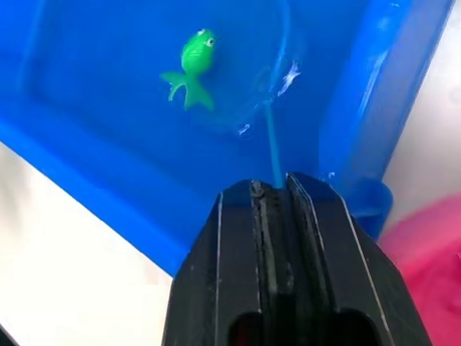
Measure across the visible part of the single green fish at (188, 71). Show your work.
Physical size ≈ 3.2 cm
Edges: (187, 109), (189, 38)
Size in the image = sqrt((189 - 187)^2 + (109 - 38)^2) = 71 px
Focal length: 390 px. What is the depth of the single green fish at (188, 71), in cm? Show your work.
Distance from the camera = focal length * physical size / size in the image = 390 * 3.2 / 71 = 17.6 cm
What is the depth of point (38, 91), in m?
0.247
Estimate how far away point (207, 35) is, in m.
0.176
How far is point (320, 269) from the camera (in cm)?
6.2
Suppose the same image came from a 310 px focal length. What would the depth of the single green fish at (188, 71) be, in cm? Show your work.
Distance from the camera = focal length * physical size / size in the image = 310 * 3.2 / 71 = 14.0 cm
